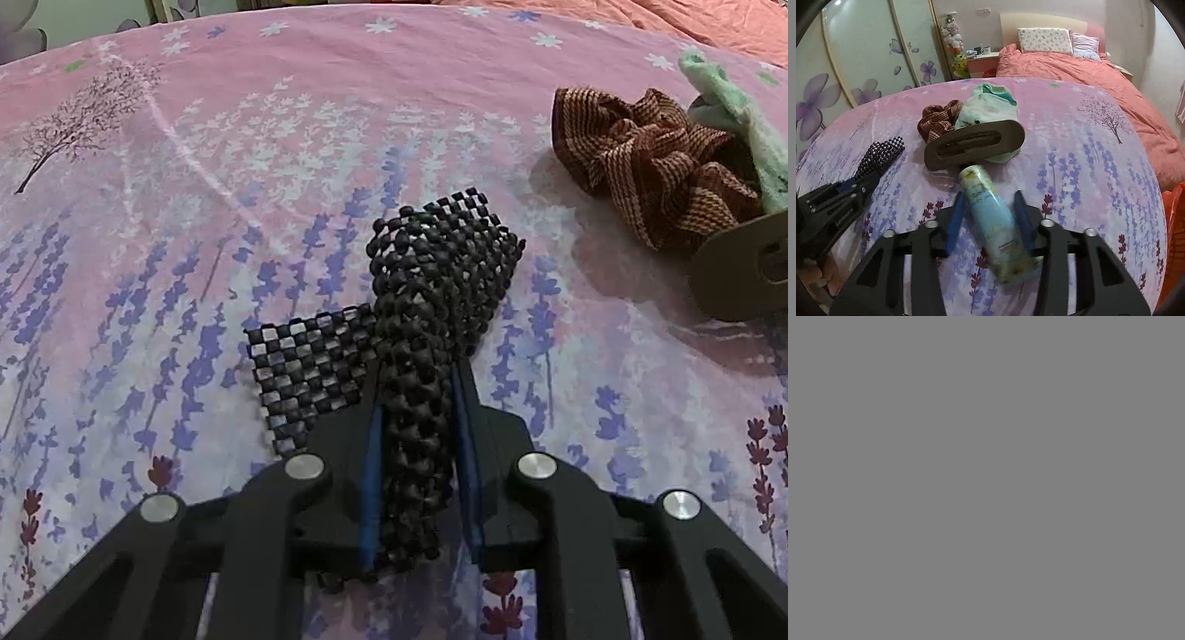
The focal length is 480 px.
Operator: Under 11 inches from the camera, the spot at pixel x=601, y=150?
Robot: Yep
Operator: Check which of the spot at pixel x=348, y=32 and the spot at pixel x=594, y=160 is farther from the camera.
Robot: The spot at pixel x=348, y=32 is further away.
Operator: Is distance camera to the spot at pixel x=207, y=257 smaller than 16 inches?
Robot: Yep
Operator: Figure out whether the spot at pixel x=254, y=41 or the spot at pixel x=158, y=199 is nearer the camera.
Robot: Should be the spot at pixel x=158, y=199.
